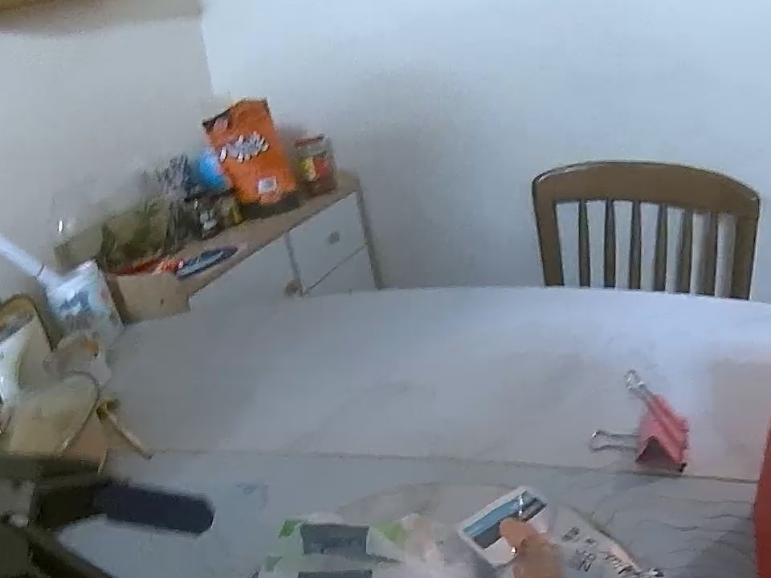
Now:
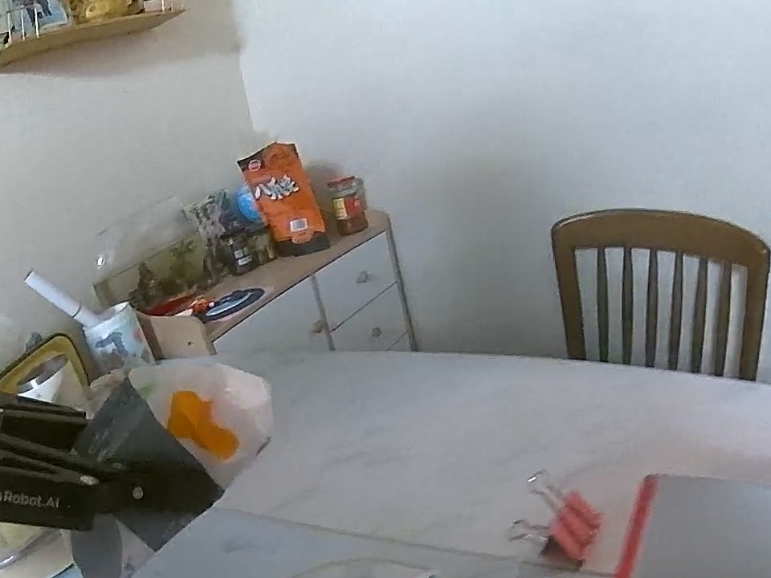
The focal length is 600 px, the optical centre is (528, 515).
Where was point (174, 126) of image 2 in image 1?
[136, 88]
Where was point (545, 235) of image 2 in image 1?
[524, 190]
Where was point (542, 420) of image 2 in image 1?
[588, 341]
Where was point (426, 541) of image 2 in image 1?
[497, 460]
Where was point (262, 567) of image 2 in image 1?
[297, 505]
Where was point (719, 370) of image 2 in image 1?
hidden
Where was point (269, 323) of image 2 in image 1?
[243, 282]
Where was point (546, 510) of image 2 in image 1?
[622, 422]
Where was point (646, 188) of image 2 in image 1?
[627, 141]
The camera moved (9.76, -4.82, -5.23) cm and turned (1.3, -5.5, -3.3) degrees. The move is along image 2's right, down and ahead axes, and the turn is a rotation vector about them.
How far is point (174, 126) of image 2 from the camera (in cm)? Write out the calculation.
Match in image 1: (136, 88)
Lens distortion: too large to triangulate
Depth by eye ~ 91.5 cm
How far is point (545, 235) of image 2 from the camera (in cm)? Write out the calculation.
Match in image 1: (524, 190)
Lens distortion: too large to triangulate
Depth by eye ~ 114.5 cm
